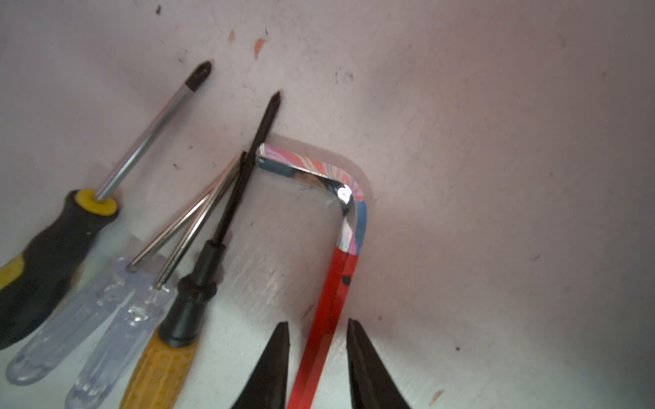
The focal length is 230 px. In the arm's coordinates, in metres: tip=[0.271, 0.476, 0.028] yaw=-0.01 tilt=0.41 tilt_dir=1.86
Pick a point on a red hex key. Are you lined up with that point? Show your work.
Red hex key: at (328, 293)
Spot straight below the gripper: (314, 325)
Offset right in the image ~ 0.006 m
Offset up in the image ~ 0.015 m
Image right, in the arm's axes = (cos(yaw), sin(yaw)) = (cos(-0.01), sin(-0.01)) = (1.000, -0.010)
Image up, in the arm's axes = (-sin(yaw), cos(yaw)) = (0.010, 1.000)
Move = offset right * image right + offset up * image up = 0.006 * (1.000, -0.010) + 0.015 * (0.010, 1.000) = (0.006, 0.015) m
Goal = tip + move = (0.271, 0.476) + (0.006, 0.015) = (0.277, 0.491) m
Distance to move = sqrt(0.006**2 + 0.015**2) = 0.016 m
Lined up (within 0.02 m)? 0.016 < 0.02, so yes
